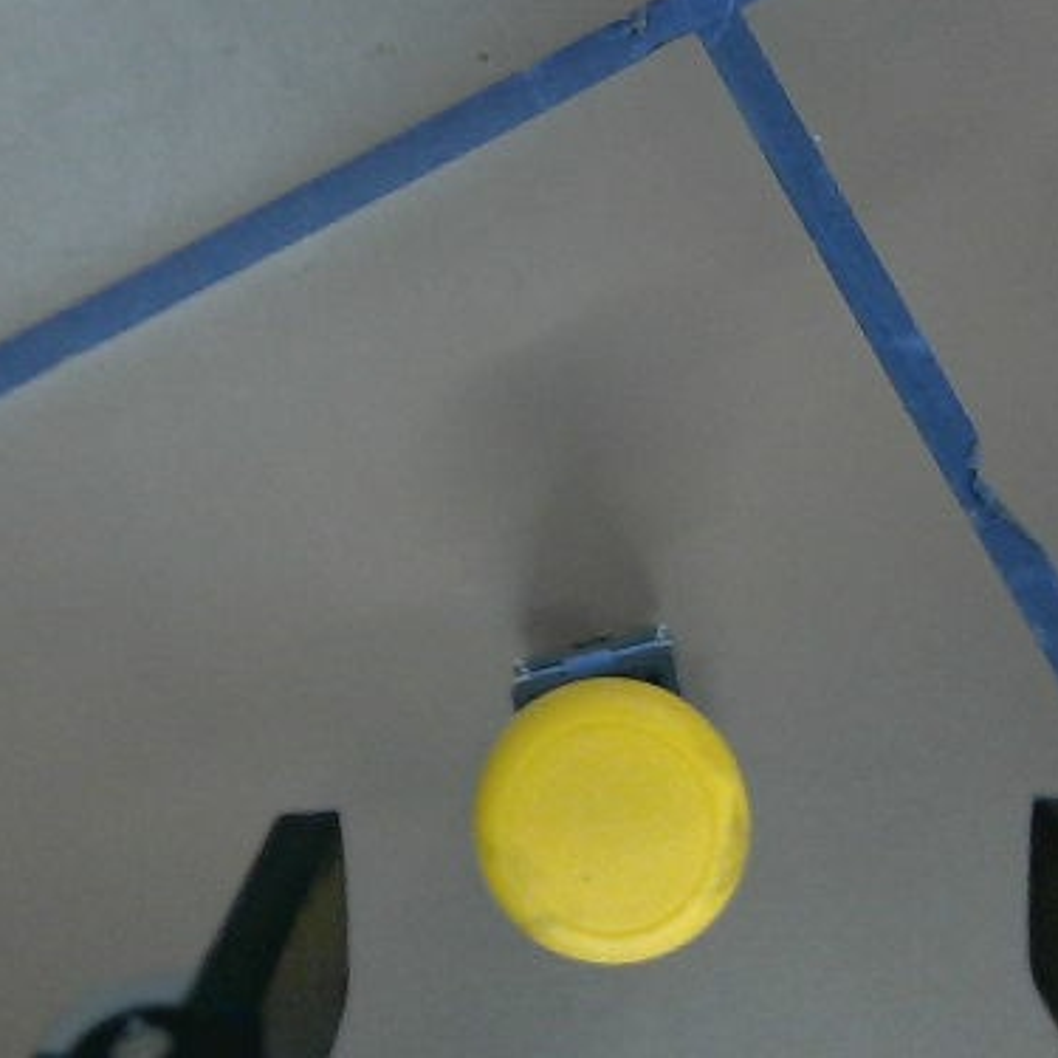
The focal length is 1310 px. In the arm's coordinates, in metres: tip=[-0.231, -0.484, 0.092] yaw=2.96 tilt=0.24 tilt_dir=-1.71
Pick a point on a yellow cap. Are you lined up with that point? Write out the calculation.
Yellow cap: pixel (613, 797)
Spot straight below the gripper: (673, 817)
Offset right in the picture ≈ -0.008 m
Offset up in the picture ≈ 0.004 m
Picture right, in the arm's axes = (cos(yaw), sin(yaw)) = (cos(2.96), sin(2.96)) = (-0.984, 0.181)
Picture up, in the arm's axes = (-sin(yaw), cos(yaw)) = (-0.181, -0.984)
Move = offset right · picture right + offset up · picture up = -0.008 · (-0.984, 0.181) + 0.004 · (-0.181, -0.984) = (0.007, -0.005) m
Target = tip + move = (-0.231, -0.484) + (0.007, -0.005) = (-0.224, -0.489) m
Length of the move = √(0.007² + (-0.005)²) = 0.009 m
Lined up (within 0.02 m)? 0.009 < 0.02, so yes
